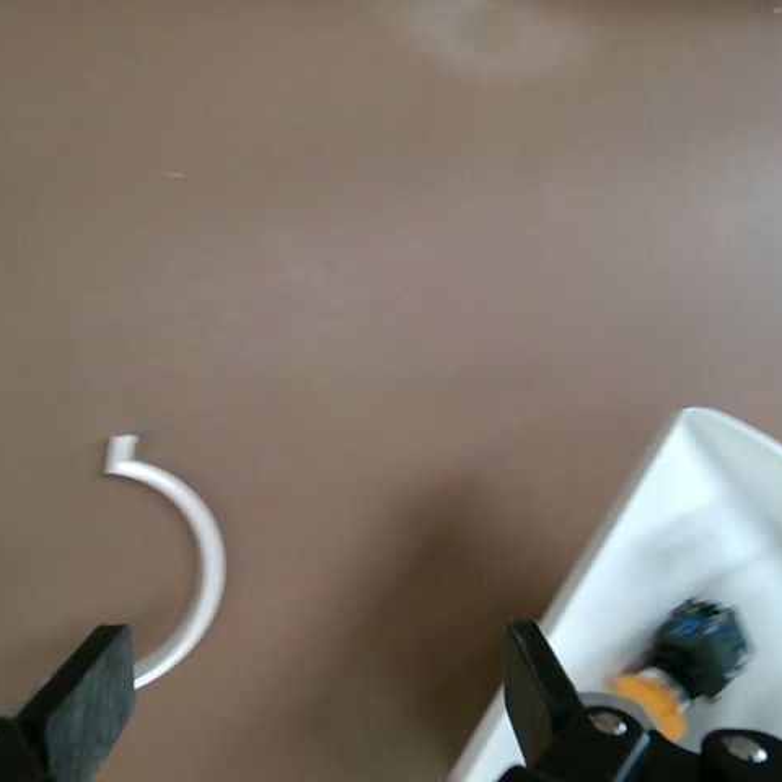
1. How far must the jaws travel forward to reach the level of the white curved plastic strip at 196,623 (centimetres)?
27.7 centimetres
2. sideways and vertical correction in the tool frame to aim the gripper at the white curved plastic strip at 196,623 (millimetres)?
109 millimetres left; 124 millimetres down
